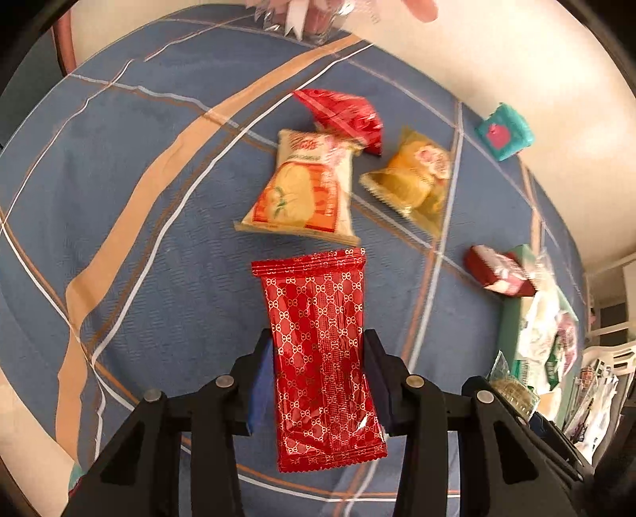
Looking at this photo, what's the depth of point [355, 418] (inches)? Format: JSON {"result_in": 3.8}
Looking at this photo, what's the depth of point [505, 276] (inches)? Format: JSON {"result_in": 6.5}
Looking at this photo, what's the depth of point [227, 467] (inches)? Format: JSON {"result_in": 1.6}
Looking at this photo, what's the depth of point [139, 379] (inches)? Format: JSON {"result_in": 4.1}
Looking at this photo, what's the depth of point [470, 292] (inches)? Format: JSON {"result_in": 7.6}
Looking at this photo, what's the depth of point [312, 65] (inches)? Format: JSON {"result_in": 8.7}
